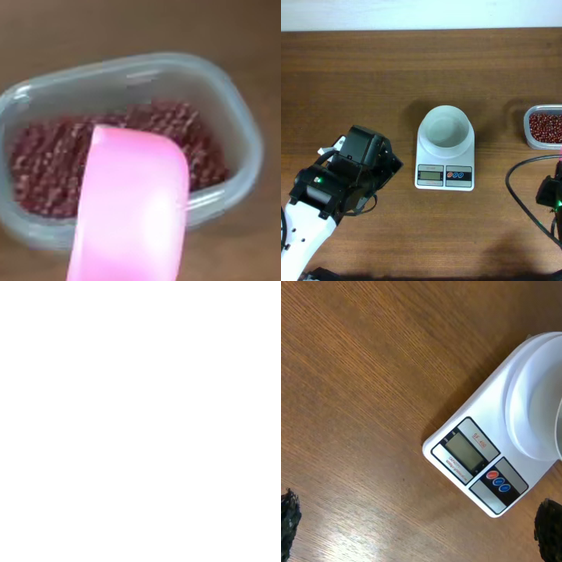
point [150, 272] range from camera (millimeters) = 107
the pink scoop seen at [127, 216] depth estimate (millimeters) = 106
nearest pick (point [125, 211], point [72, 159]) = point [125, 211]
3D distance between point [234, 147] and the pink scoop seen at [127, 216] (millimeters) = 219
sensor-to-point [234, 147] distance (millimeters) = 316
depth separation point [132, 272] to point [14, 64] (millimeters) = 327
